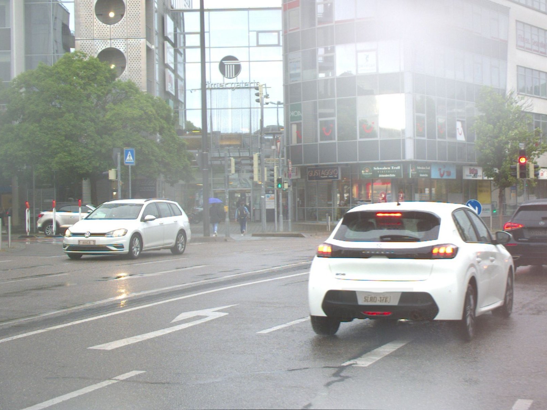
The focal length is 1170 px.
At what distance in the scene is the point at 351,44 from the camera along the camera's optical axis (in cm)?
7761

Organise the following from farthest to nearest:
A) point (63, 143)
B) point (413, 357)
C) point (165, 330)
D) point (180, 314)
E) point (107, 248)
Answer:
1. point (63, 143)
2. point (107, 248)
3. point (180, 314)
4. point (165, 330)
5. point (413, 357)

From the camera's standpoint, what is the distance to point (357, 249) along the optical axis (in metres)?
11.8

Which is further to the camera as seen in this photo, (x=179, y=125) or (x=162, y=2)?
(x=162, y=2)

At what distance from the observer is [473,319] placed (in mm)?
11810

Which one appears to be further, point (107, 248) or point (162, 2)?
point (162, 2)

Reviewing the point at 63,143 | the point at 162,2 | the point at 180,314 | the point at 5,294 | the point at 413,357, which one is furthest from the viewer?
the point at 162,2

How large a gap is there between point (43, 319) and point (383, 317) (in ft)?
16.1

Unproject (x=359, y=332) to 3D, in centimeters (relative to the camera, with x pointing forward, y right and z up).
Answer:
(1165, 85, -126)

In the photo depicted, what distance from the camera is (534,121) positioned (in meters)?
79.4

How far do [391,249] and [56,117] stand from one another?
58.1m

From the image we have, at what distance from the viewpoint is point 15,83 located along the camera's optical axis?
73.4 metres

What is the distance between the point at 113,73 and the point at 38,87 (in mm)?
5912

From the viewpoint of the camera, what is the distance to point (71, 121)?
67606mm

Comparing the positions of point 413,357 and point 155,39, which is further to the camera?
point 155,39

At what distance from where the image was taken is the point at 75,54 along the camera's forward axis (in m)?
71.3

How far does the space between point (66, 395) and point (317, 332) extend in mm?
3762

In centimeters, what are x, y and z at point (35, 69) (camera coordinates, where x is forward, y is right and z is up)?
(7923, -1611, 914)

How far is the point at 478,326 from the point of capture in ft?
39.3

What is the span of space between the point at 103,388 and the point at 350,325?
3.43 meters

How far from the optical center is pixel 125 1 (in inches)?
3113

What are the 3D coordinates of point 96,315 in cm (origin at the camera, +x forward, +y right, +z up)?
(1528, -231, -143)

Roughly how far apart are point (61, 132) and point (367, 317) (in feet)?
189
